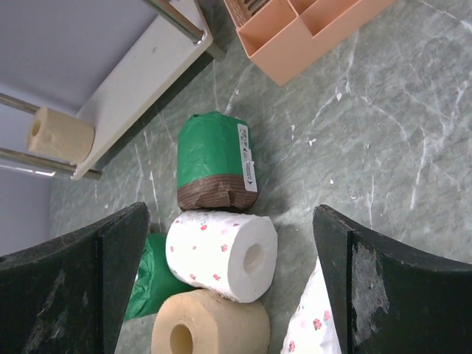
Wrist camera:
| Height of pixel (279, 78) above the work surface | 0.018 m |
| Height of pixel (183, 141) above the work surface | 0.100 m |
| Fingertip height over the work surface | 0.252 m |
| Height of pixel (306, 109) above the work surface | 0.000 m |
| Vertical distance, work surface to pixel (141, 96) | 0.065 m |
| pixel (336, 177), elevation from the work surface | 0.000 m |
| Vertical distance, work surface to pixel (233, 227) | 0.094 m |
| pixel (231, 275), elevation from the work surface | 0.096 m |
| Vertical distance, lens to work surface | 0.369 m |
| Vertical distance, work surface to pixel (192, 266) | 0.100 m |
